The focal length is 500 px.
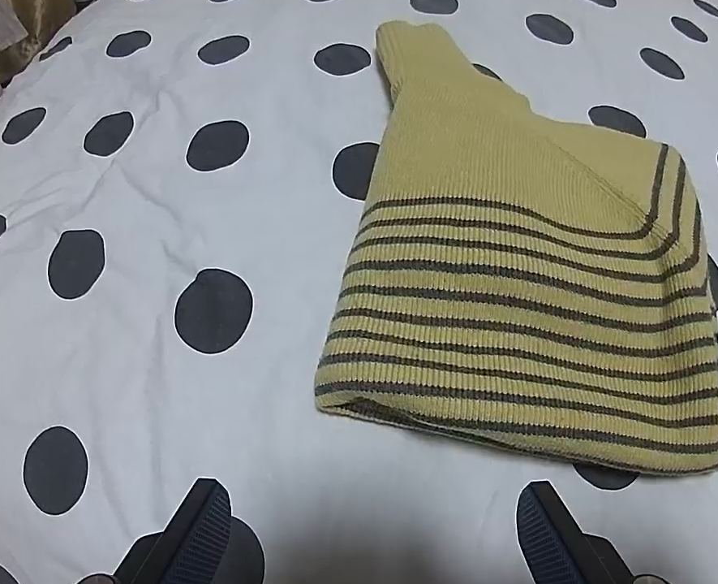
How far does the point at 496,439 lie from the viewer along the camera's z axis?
0.280m

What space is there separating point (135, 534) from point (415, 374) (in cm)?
21.4

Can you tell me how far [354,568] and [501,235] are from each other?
22.8 cm

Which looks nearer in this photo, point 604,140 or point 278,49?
point 604,140

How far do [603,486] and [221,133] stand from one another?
436mm

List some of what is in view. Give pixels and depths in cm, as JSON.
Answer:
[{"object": "sweater", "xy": [522, 296], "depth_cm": 29.9}, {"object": "bedspread", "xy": [100, 200], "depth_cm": 41.9}]

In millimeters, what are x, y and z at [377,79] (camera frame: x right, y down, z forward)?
(17, -219, 480)

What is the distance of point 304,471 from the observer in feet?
0.980

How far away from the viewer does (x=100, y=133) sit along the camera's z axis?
46.9 centimetres

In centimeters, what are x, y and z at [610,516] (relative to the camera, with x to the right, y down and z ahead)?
(16.3, 14.1, 26.9)

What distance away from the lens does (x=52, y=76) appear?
1.747 ft

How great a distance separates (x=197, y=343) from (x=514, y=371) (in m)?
0.217

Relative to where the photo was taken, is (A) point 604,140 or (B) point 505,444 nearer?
(B) point 505,444

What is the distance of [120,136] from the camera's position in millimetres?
464

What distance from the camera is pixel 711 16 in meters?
0.591

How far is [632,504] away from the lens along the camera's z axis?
0.270 m

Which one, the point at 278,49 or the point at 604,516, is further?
the point at 278,49

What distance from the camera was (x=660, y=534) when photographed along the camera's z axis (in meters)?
0.258
